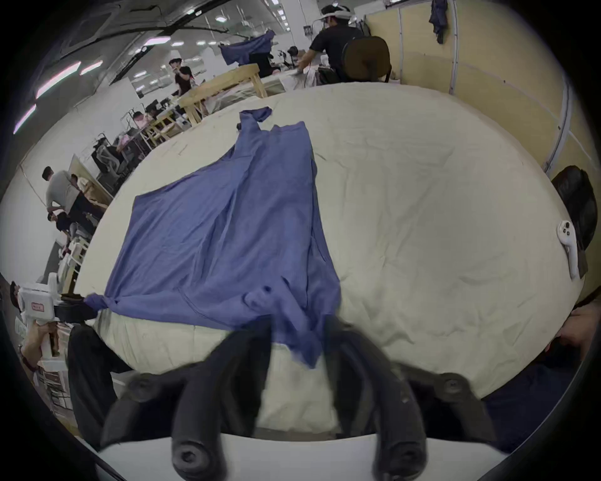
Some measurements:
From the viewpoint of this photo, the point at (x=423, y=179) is 217 millimeters away.
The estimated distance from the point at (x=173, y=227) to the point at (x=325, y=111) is 485 millimeters.
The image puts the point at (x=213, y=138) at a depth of 512 millimeters.
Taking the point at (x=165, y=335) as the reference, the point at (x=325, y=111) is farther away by 244 millimeters.
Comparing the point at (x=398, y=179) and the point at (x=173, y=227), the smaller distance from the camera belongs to the point at (x=398, y=179).
